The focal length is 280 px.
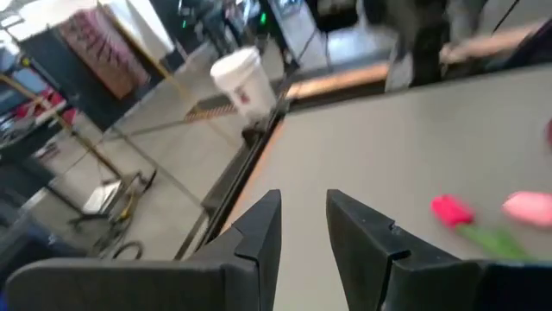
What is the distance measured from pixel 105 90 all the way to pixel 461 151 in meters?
5.38

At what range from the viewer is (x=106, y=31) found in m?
4.62

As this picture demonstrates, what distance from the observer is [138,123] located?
444.4 cm

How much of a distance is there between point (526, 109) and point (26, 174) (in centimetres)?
300.8

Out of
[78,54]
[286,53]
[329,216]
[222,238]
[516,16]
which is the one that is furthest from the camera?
[78,54]

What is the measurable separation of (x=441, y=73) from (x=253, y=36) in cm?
399.7

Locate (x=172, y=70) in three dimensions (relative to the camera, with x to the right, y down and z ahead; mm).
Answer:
(-2090, -1739, 5520)

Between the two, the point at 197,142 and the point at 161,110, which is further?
the point at 161,110

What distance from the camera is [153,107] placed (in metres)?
4.73

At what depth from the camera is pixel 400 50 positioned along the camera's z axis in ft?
1.85

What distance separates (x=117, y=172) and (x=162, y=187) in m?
0.58

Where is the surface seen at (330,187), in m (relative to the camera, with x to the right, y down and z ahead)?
(0.089, 0.050, 0.474)

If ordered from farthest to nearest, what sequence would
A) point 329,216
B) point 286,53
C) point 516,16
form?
point 286,53, point 516,16, point 329,216

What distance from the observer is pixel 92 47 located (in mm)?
4470

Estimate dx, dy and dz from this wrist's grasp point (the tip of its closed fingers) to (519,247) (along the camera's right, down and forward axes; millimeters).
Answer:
(243, 75, 181)

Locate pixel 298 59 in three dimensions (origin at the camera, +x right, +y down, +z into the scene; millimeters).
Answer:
(247, -1192, 3365)

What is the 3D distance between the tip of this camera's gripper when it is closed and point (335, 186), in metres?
0.38

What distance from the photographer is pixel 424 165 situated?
0.42m

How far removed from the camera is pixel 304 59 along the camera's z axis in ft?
10.85

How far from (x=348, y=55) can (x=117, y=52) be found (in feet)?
13.24

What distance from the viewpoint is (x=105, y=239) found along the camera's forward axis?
2323mm

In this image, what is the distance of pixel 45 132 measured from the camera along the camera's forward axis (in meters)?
2.11

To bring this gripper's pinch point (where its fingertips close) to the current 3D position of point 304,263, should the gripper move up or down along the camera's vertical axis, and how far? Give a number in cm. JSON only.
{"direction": "down", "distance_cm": 12.9}

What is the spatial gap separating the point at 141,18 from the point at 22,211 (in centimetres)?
422.3

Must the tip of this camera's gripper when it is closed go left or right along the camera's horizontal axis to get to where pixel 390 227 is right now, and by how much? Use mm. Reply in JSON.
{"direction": "right", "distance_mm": 19}

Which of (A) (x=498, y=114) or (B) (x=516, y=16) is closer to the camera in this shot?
(A) (x=498, y=114)
